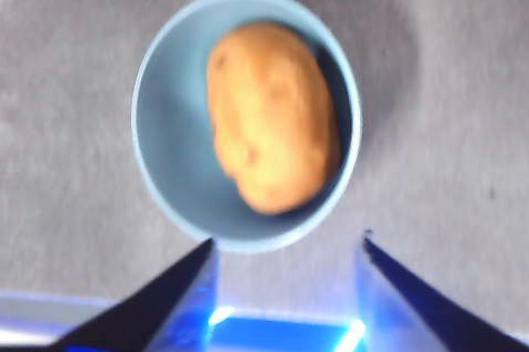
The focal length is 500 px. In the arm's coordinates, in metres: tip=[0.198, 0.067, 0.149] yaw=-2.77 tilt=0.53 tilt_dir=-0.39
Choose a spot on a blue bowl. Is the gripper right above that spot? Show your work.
Blue bowl: at (167, 166)
Spot straight below the gripper: (291, 249)
Error right in the image: about -0.111 m
Error up in the image: about 0.016 m
Image right, in the arm's axes = (cos(yaw), sin(yaw)) = (cos(-2.77), sin(-2.77)) = (-0.932, -0.363)
Image up, in the arm's axes = (-sin(yaw), cos(yaw)) = (0.363, -0.932)
Move = error right * image right + error up * image up = -0.111 * (-0.932, -0.363) + 0.016 * (0.363, -0.932) = (0.109, 0.025) m
New position = tip + move = (0.198, 0.067) + (0.109, 0.025) = (0.307, 0.092) m
Distance to move = sqrt(0.109^2 + 0.025^2) = 0.112 m
Lined up (within 0.02 m)? 0.112 >= 0.02, so no
